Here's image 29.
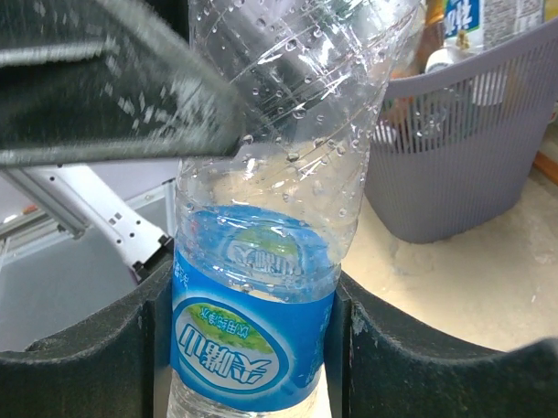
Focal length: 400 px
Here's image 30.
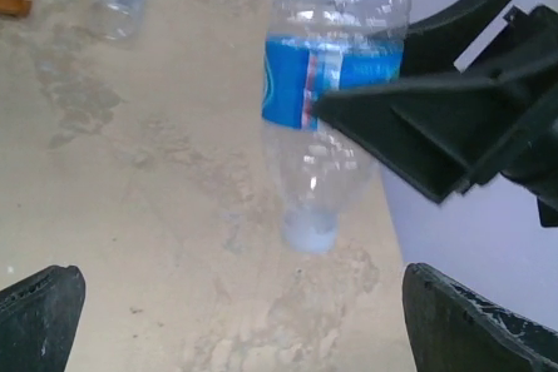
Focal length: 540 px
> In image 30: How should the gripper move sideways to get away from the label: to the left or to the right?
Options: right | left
left
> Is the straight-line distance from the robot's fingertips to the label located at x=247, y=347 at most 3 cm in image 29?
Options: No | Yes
No
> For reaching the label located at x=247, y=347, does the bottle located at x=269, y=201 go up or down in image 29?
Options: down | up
down
